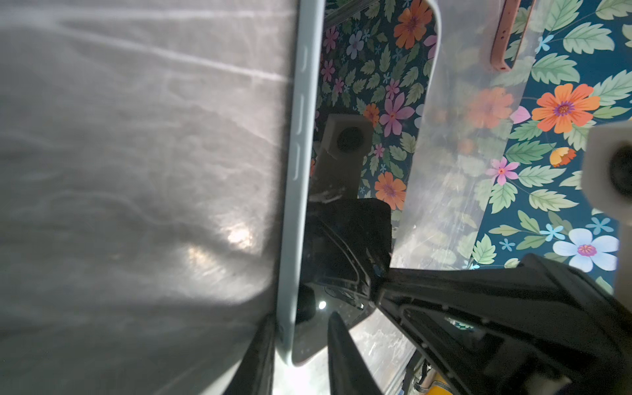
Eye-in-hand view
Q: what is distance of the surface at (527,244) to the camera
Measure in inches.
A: About 20.8 in.
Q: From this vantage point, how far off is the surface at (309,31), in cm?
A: 6.7 cm.
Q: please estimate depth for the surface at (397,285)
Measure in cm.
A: The depth is 11.8 cm.
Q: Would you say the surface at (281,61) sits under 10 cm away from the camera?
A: Yes.
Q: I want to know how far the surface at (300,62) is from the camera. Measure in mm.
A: Roughly 70 mm from the viewpoint.
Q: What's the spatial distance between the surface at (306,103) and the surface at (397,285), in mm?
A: Around 99 mm, point to point.
